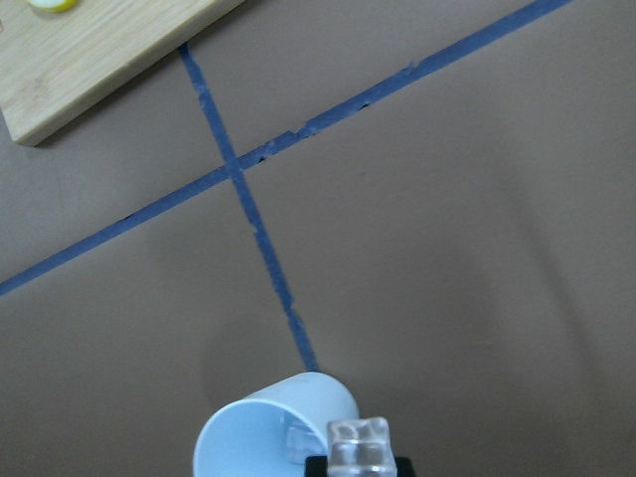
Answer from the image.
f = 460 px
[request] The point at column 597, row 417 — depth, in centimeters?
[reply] I'd say 24.9 cm.
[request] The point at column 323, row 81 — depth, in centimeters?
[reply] I'd say 29.4 cm.
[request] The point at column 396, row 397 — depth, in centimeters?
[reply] I'd say 28.2 cm.
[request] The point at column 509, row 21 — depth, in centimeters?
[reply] I'd say 26.1 cm.
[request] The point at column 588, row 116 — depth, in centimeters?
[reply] I'd say 24.9 cm.
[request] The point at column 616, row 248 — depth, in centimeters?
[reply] I'd say 24.6 cm.
